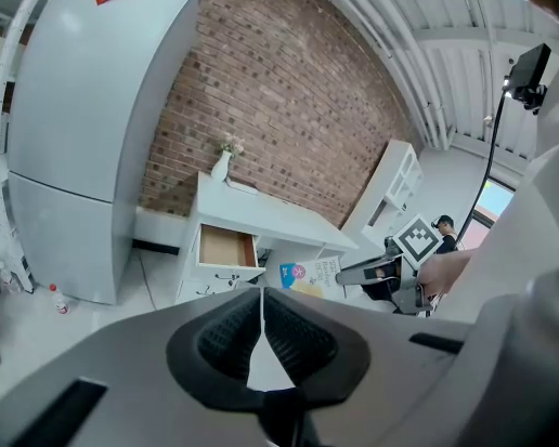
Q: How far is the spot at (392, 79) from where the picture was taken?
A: It's 143 centimetres away.
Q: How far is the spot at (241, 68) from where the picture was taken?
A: It's 83 centimetres away.
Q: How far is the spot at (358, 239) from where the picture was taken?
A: It's 208 centimetres away.
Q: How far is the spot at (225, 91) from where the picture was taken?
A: It's 87 centimetres away.
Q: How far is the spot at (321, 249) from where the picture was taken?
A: It's 122 centimetres away.
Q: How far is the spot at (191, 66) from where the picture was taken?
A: It's 69 centimetres away.
